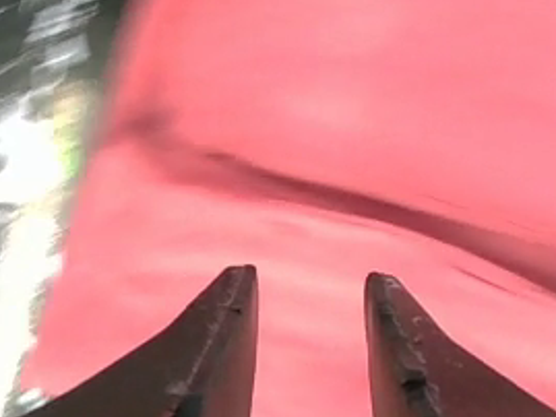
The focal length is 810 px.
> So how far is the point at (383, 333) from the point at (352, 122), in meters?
0.204 m
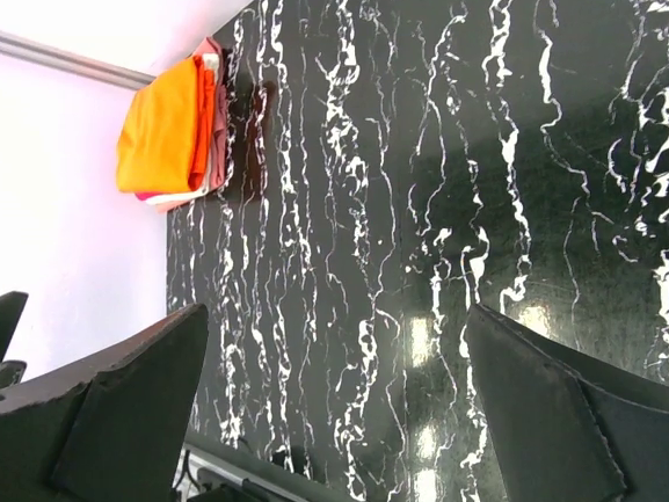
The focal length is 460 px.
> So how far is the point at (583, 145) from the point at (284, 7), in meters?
0.484 m
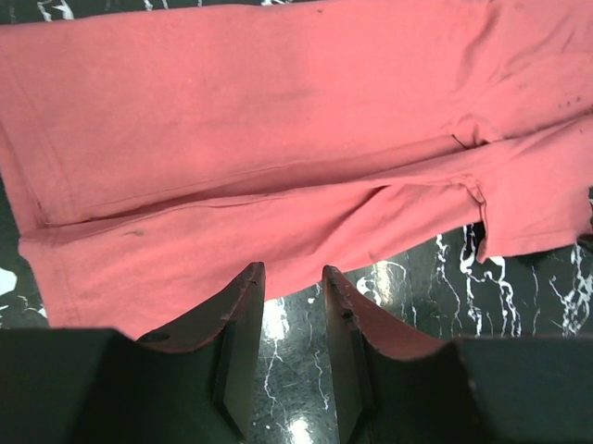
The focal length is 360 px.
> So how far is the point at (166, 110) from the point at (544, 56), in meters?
0.400 m
